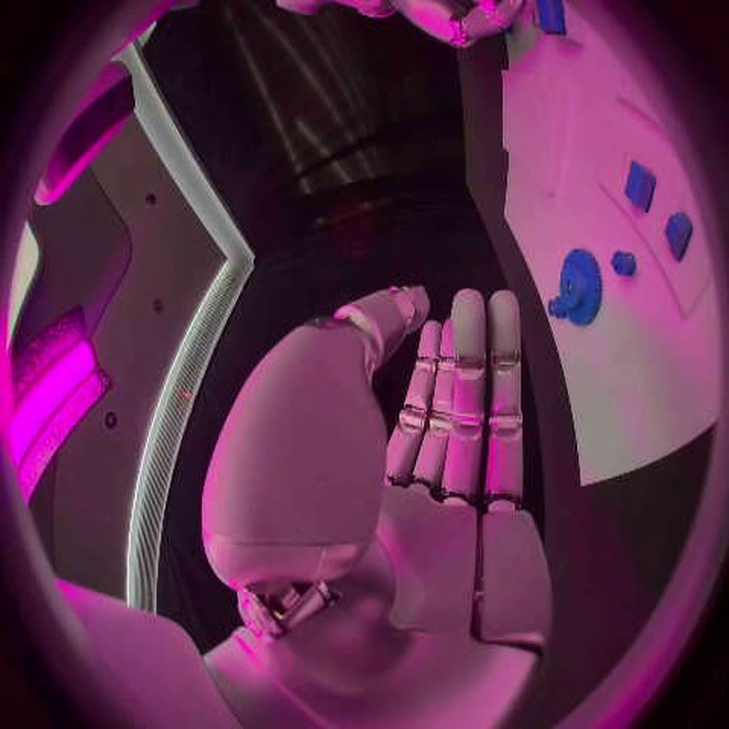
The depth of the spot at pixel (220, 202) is 48.3 in.
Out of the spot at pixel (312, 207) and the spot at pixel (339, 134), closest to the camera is the spot at pixel (339, 134).
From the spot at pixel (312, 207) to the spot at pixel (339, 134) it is 18.2 in.
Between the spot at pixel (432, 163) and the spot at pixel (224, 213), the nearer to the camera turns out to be the spot at pixel (432, 163).
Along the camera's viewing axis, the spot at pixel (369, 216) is 45.4 in out.
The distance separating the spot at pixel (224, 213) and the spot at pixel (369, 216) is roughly 48.1 in.
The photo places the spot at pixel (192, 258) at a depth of 42.7 in.
